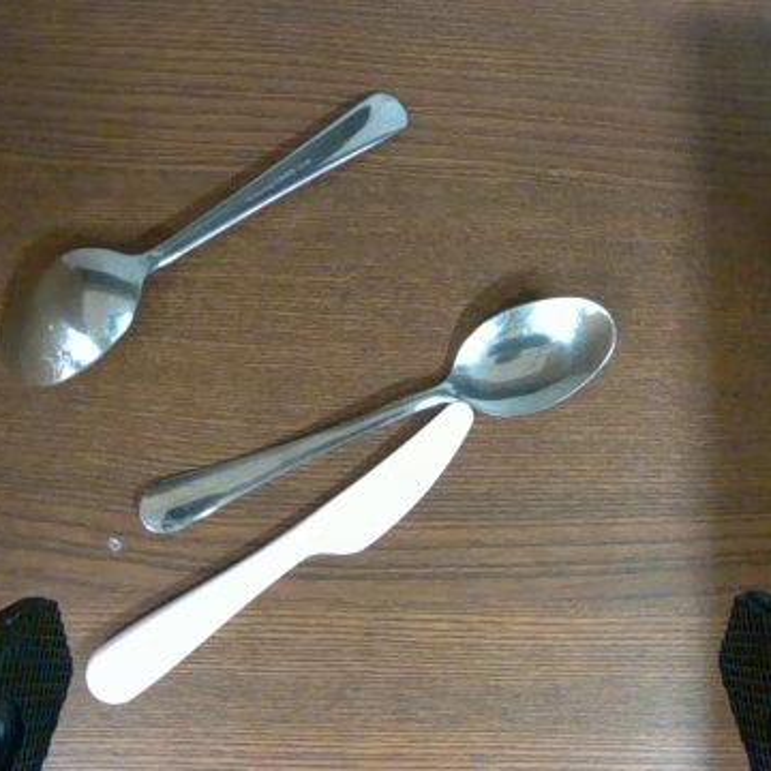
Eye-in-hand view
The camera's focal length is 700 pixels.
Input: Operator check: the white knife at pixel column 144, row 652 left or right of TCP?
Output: Should be left.
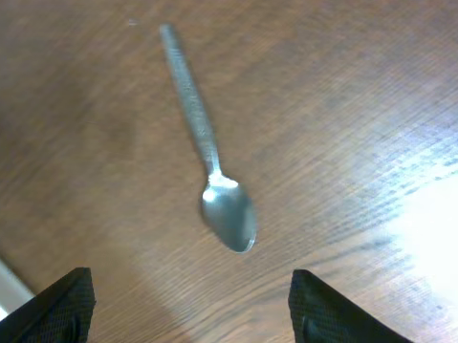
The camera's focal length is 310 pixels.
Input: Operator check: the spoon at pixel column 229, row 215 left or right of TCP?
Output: Should be right.
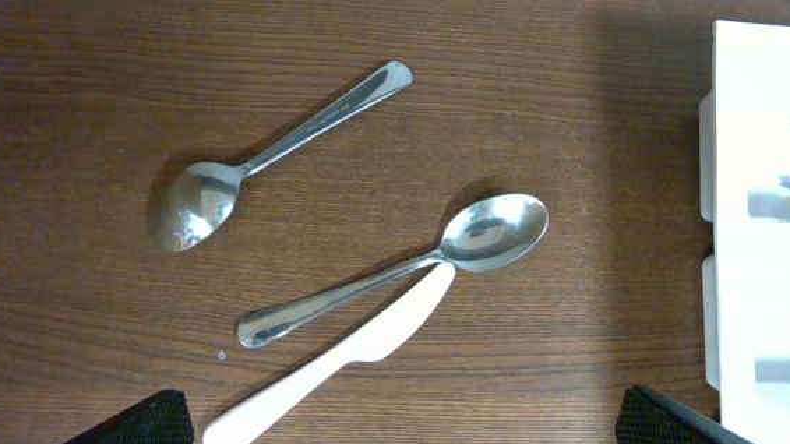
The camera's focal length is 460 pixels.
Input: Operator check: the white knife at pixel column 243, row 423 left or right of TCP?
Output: Should be left.
